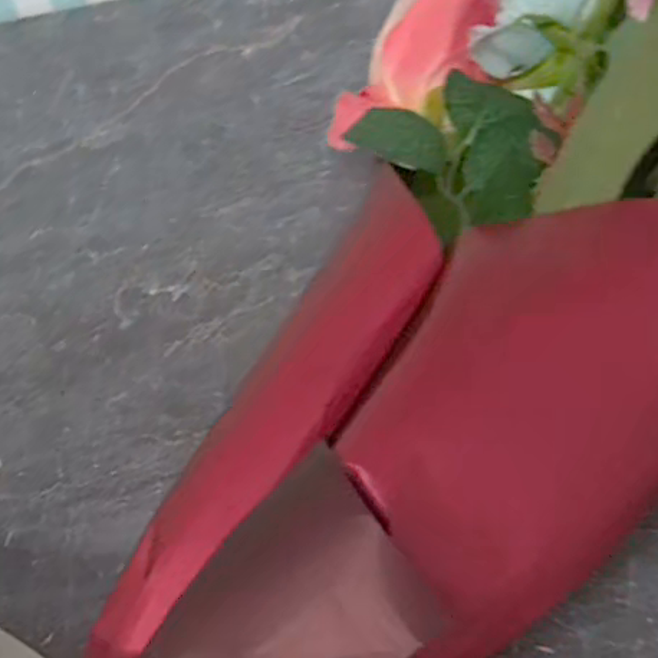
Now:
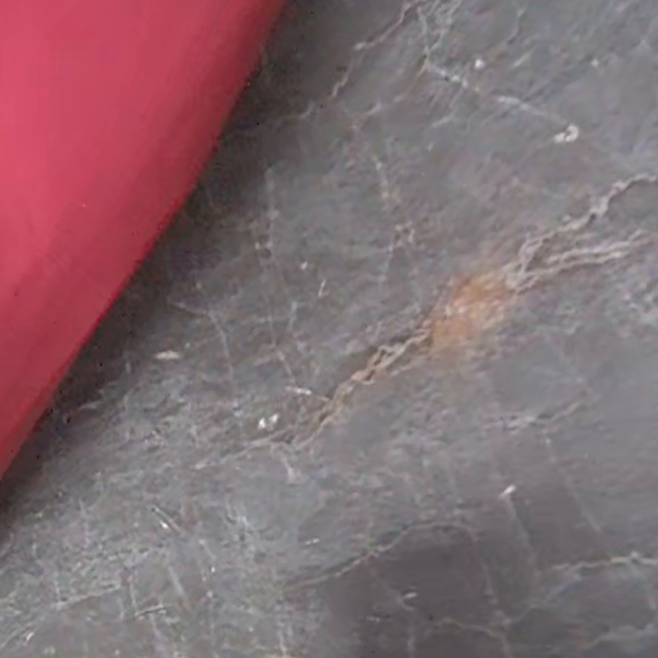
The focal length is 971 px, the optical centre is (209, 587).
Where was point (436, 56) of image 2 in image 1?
out of view
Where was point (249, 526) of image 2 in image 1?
out of view
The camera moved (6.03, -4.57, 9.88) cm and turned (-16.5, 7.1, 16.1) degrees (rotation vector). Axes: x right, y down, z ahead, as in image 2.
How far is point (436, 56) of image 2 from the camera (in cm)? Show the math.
In image 1: out of view, so can't triangulate
Depth ≈ 17.4 cm
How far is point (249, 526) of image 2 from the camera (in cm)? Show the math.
In image 1: out of view, so can't triangulate
Depth ≈ 17.0 cm
